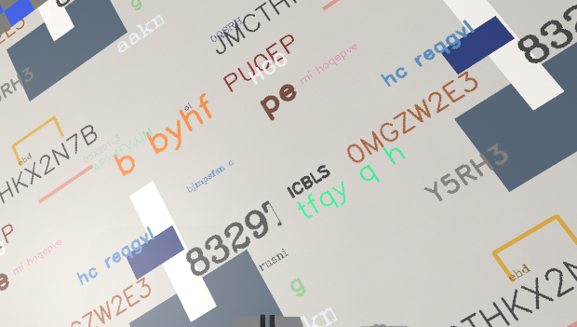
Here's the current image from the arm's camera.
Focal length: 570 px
I'd like the distance from the camera to the spot at pixel [474, 242]. Measure in mm. Answer in JSON.
Answer:
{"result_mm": 151}
Between the spot at pixel [495, 255] and the spot at pixel [151, 197], which is nearer the lens? Answer in JSON.
Answer:
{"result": "spot at pixel [495, 255]"}
Check whether the distance from the camera to the spot at pixel [253, 312] is below 300 millimetres. Answer in JSON.
Answer:
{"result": true}
What's the distance to the spot at pixel [84, 124] from the camera position, in mm? Answer in JSON.
Answer:
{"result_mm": 189}
Could you estimate how far the spot at pixel [181, 257] is from the camera, in mm? Answer in JSON.
Answer:
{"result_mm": 169}
How far into the scene is the spot at pixel [179, 268], counting from the camera, in mm? Answer in JSON.
Answer:
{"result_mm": 168}
